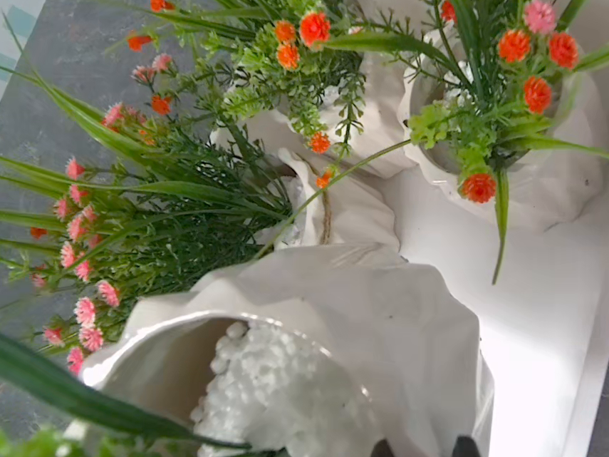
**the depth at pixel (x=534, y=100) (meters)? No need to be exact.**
About 0.12 m

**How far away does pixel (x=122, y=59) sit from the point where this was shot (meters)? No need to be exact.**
About 0.54 m

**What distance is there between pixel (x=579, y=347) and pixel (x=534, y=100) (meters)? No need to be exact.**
About 0.15 m

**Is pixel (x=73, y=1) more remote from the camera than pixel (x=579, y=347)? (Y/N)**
Y

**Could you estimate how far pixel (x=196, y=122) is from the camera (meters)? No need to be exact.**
About 0.25 m

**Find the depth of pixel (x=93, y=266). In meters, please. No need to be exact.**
About 0.21 m

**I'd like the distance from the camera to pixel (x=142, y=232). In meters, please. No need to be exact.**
About 0.22 m

